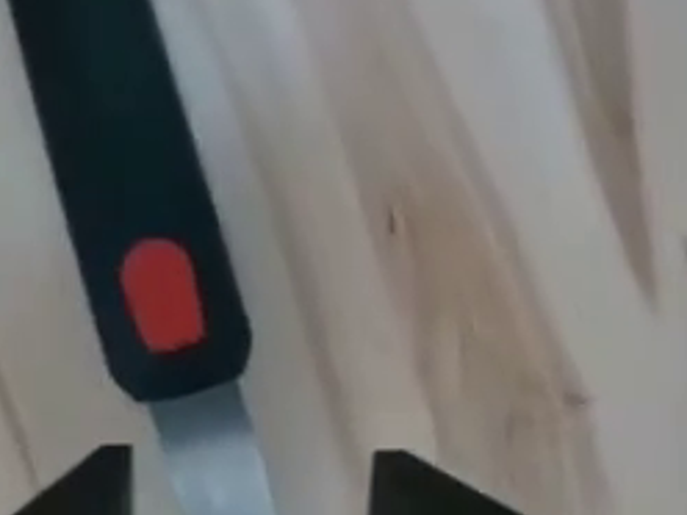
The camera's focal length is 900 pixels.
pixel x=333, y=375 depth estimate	7.1 inches
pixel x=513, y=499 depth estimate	7.4 inches
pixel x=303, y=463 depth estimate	7.1 inches
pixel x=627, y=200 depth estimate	7.6 inches
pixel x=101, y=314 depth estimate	6.0 inches
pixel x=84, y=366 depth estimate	6.7 inches
